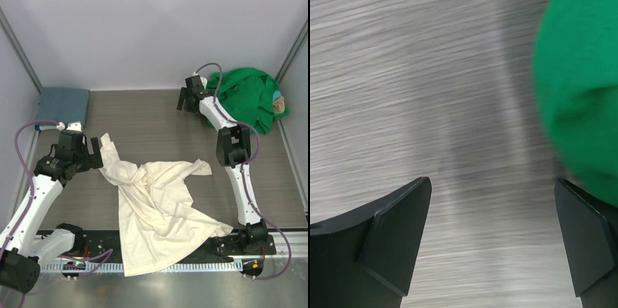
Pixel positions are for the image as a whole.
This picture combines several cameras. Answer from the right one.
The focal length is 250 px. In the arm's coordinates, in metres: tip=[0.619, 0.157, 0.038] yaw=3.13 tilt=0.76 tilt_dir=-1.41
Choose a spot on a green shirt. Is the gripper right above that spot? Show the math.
Green shirt: at (610, 96)
Where the gripper would land: (493, 180)
Offset right in the picture: about 0.064 m
Offset up in the picture: about 0.051 m
Picture right, in the arm's axes = (cos(yaw), sin(yaw)) = (cos(3.13), sin(3.13)) = (-1.000, 0.012)
Picture up, in the arm's axes = (-sin(yaw), cos(yaw)) = (-0.012, -1.000)
Move = offset right * picture right + offset up * picture up = 0.064 * (-1.000, 0.012) + 0.051 * (-0.012, -1.000) = (-0.065, -0.050) m
Goal = tip + move = (0.619, 0.157) + (-0.065, -0.050) = (0.554, 0.107) m
Distance to move = sqrt((-0.065)^2 + (-0.050)^2) = 0.082 m
Lined up (within 0.02 m)? 0.082 >= 0.02, so no
